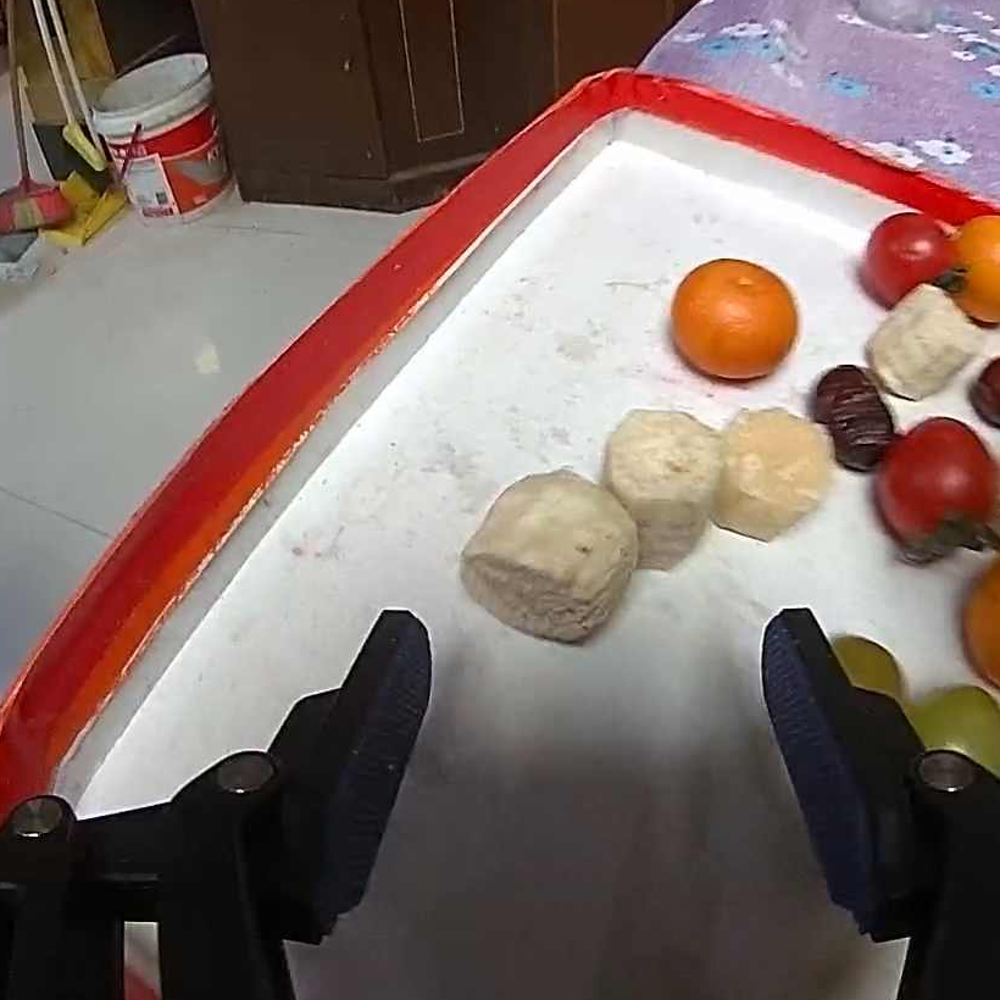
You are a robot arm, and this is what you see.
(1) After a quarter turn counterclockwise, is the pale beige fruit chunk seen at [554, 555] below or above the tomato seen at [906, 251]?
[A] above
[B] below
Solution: B
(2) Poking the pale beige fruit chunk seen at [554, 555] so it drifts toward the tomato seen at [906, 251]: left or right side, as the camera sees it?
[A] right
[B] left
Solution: B
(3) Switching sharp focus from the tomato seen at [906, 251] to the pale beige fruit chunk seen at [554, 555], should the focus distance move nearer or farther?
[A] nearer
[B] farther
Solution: A
